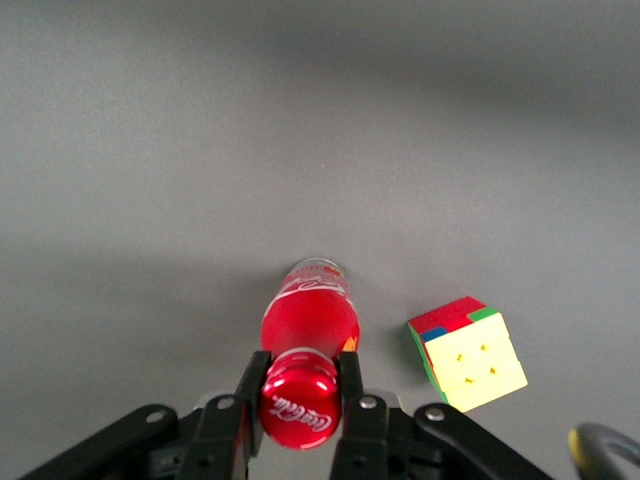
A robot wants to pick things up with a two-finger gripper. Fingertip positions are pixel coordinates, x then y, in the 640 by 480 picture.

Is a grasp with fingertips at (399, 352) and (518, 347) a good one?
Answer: Yes

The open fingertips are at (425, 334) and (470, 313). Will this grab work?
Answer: No

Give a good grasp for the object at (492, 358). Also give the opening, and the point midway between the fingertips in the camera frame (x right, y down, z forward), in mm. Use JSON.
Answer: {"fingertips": [[407, 381], [509, 312]], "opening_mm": 89, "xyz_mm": [97, 77, 277]}

